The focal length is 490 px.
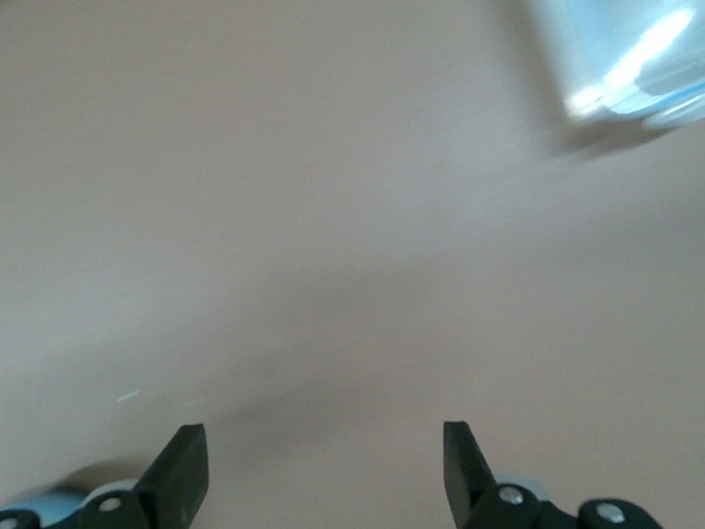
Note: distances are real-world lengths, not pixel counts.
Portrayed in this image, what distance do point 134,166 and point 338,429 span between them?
27.6 cm

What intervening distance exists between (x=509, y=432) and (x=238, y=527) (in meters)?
0.243

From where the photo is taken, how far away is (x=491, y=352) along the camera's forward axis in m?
0.390

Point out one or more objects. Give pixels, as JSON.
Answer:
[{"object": "clear plastic container", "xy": [646, 31]}]

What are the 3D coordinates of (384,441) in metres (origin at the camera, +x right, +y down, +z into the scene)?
(0.026, 0.145, 0.403)

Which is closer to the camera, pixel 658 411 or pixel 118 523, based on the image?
pixel 118 523

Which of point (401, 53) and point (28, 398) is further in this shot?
point (28, 398)

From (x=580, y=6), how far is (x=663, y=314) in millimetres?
237

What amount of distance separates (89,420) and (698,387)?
502mm

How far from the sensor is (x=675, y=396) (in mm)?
379

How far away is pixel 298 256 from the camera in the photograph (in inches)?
15.68

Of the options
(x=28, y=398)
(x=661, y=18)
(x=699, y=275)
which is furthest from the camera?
(x=28, y=398)

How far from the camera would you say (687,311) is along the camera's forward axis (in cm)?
37.5

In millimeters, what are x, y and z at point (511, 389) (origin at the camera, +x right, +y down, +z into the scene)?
(128, 100, 391)

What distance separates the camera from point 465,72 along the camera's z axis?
14.76 inches

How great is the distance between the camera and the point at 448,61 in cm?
37.6

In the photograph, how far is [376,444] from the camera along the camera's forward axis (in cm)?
40.4

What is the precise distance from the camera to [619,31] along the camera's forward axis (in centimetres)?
32.0
